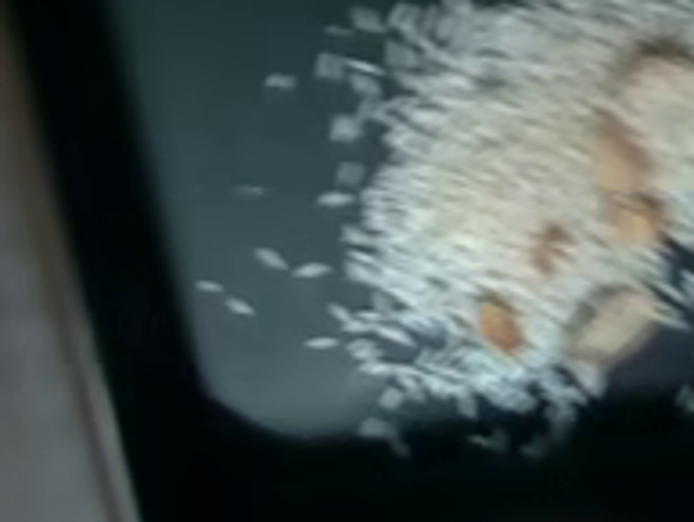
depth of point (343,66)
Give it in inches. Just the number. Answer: 10.9
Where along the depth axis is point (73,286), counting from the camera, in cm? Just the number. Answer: 27.0
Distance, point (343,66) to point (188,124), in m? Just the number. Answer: 0.041
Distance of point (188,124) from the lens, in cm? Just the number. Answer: 28.6
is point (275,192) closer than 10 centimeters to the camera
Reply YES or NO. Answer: NO
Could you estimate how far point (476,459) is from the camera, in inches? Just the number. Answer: 12.2
